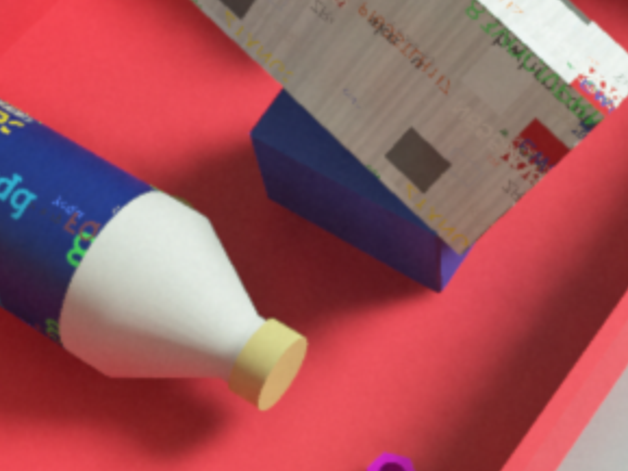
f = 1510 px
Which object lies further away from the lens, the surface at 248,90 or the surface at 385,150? Comparing how far the surface at 248,90 and the surface at 385,150 are from the camera, the farther is the surface at 248,90.
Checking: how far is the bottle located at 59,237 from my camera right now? The bottle located at 59,237 has a depth from the camera of 21 inches.
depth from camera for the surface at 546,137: The scene depth at the surface at 546,137 is 20 inches.
